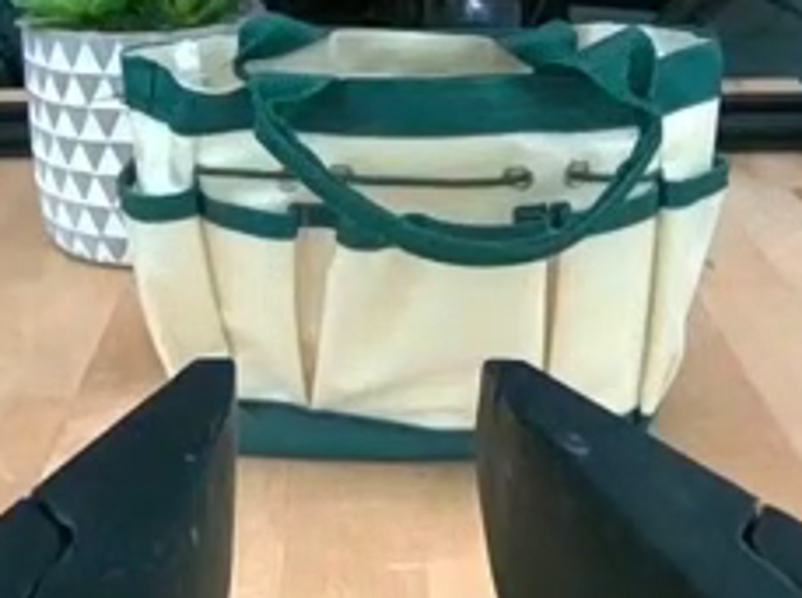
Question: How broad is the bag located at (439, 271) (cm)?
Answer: 14.3cm

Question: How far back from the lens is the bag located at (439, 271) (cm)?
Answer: 37.7cm

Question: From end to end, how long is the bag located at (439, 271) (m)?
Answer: 0.205m

